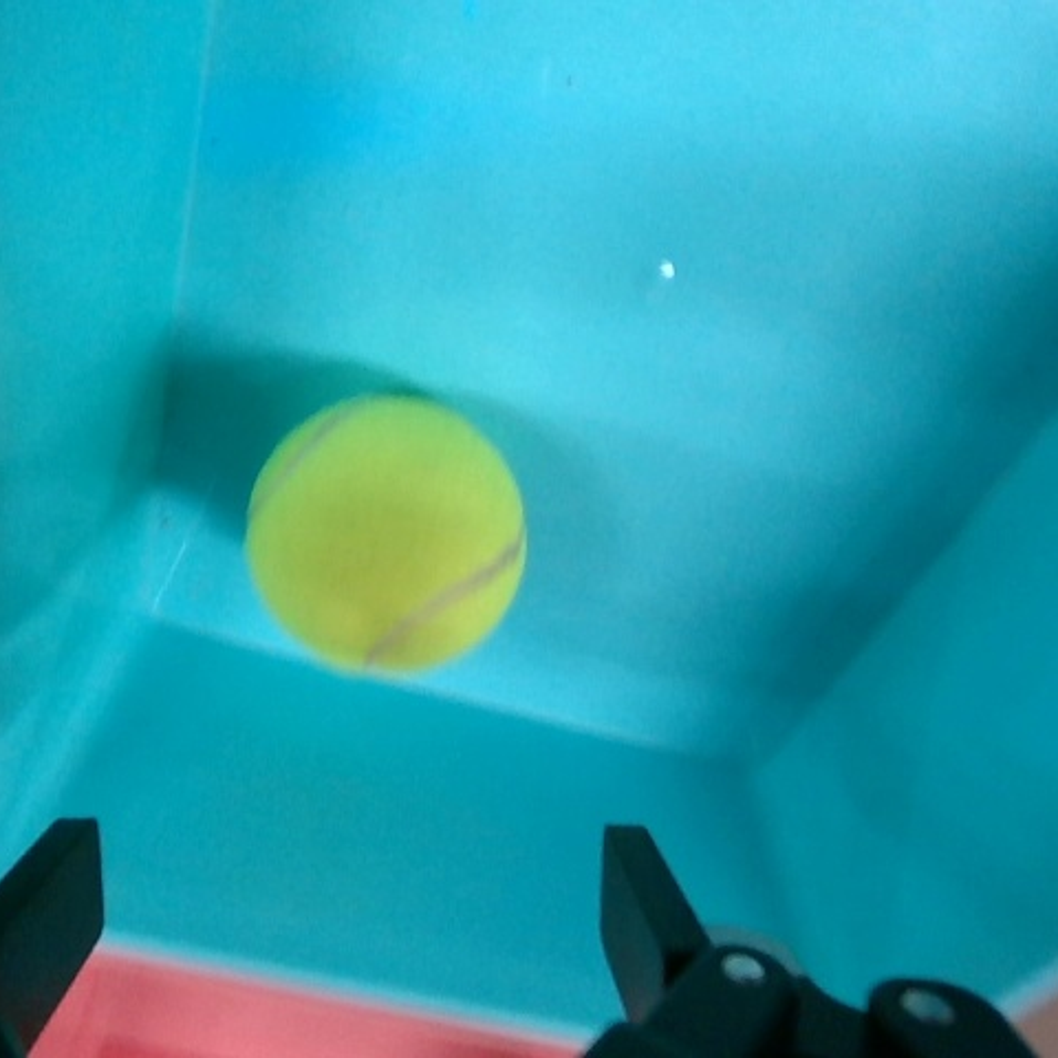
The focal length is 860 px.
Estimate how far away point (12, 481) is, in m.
0.149
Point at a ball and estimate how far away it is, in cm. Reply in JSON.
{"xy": [384, 563], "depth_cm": 19.1}
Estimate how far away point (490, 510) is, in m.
0.193
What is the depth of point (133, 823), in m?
0.229
